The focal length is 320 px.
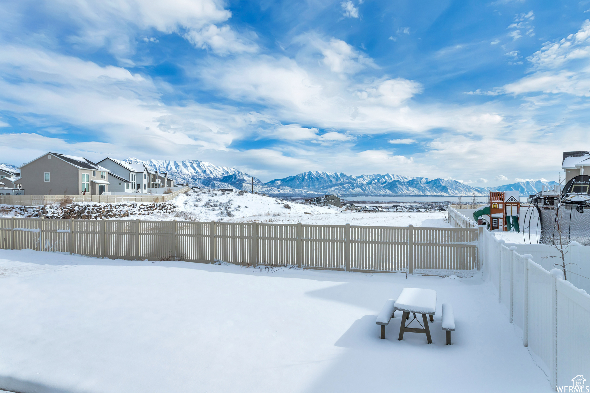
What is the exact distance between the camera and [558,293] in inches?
131

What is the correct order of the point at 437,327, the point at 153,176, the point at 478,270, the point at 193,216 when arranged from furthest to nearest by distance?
1. the point at 153,176
2. the point at 193,216
3. the point at 478,270
4. the point at 437,327

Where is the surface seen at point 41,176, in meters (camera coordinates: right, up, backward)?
(-29.78, 2.34, -37.16)

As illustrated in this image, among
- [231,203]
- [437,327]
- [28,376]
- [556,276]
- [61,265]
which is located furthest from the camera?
[231,203]

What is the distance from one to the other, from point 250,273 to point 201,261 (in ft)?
6.92

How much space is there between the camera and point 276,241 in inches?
384

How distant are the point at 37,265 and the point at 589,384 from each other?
13091 millimetres

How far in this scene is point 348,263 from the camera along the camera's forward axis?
927 centimetres

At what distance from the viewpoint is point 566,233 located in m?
12.2

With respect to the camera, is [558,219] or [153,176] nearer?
[558,219]

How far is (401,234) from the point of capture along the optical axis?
9.00 m

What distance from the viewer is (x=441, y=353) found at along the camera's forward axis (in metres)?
4.46

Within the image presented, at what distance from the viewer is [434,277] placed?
340 inches

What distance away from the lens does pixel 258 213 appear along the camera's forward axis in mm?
39281

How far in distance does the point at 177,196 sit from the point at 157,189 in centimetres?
1098

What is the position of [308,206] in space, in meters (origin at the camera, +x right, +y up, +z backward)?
(2.29, -1.59, -52.94)

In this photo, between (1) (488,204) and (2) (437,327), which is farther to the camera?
(1) (488,204)

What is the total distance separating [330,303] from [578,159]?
4001 cm

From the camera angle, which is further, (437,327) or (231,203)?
(231,203)

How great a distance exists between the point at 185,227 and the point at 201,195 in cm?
3885

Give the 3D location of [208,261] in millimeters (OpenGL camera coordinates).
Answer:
(-2808, -2105, -10219)

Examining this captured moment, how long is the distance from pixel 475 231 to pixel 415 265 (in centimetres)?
184

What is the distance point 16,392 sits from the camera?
3873mm
